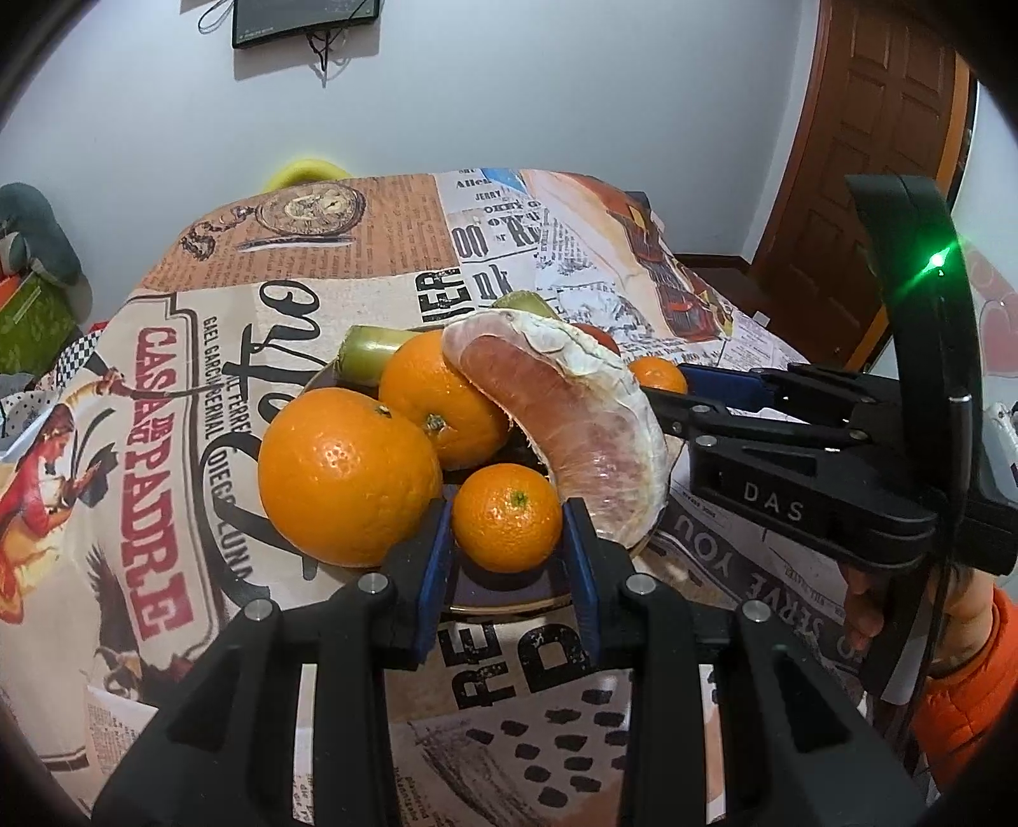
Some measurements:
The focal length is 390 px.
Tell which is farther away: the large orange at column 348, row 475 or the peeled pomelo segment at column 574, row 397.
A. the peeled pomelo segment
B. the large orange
A. the peeled pomelo segment

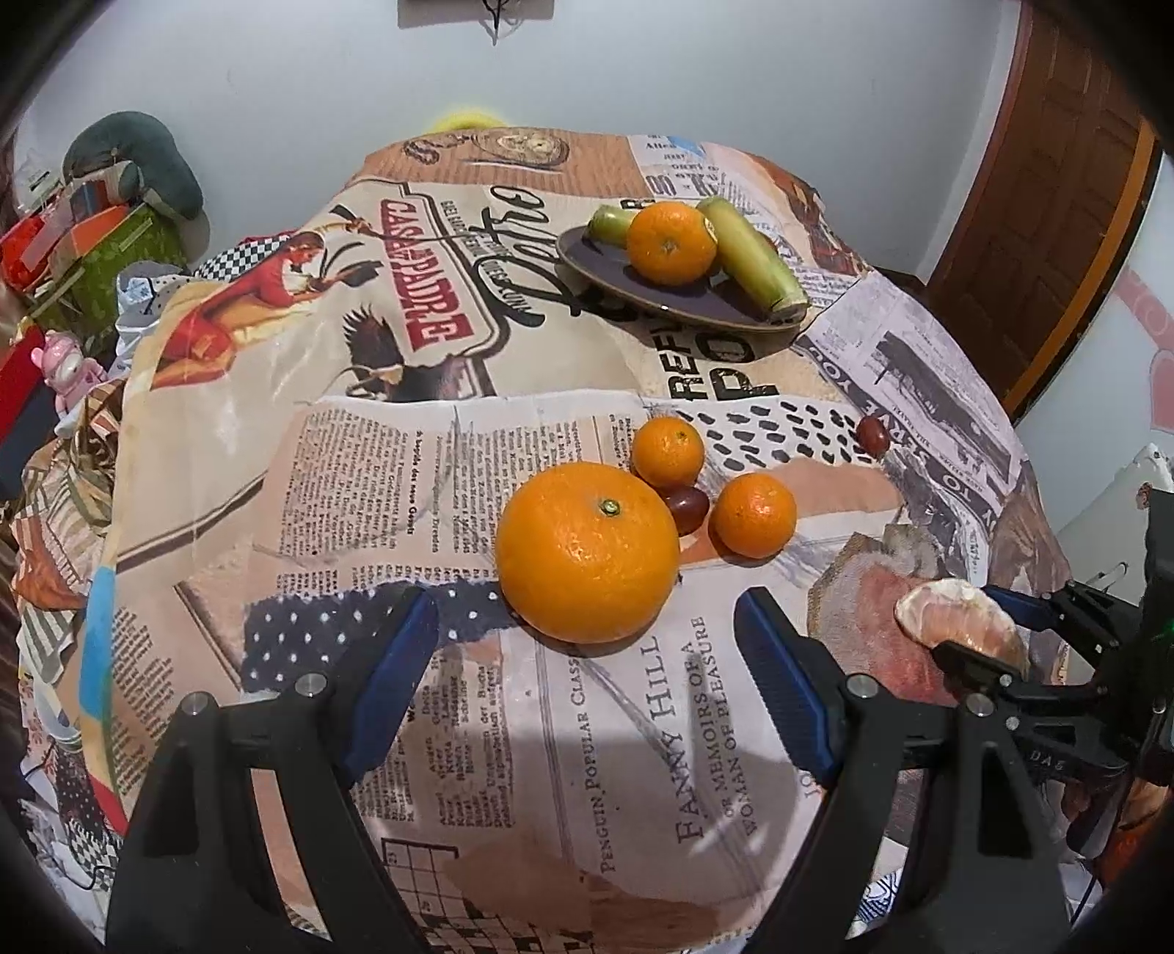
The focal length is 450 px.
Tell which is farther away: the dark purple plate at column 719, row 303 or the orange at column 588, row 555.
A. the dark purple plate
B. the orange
A. the dark purple plate

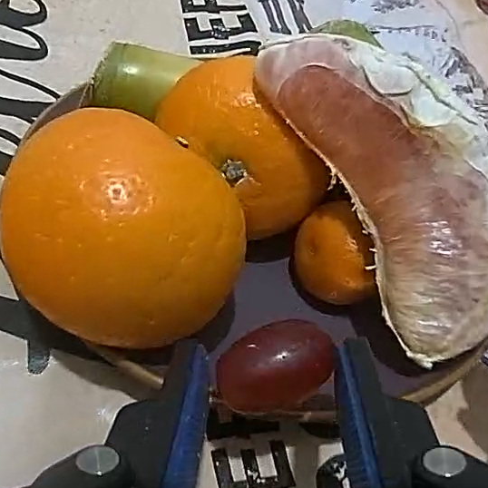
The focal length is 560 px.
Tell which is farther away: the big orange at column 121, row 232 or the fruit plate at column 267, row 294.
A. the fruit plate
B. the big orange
A. the fruit plate

